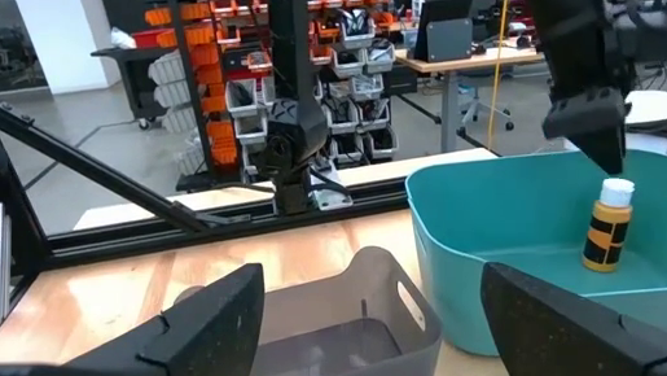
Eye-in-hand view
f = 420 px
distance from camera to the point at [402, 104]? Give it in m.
4.02 meters
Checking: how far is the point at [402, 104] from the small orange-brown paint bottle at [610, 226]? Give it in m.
3.71 meters
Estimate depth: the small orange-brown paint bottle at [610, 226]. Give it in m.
0.42 meters
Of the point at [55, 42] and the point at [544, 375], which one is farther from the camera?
The point at [55, 42]
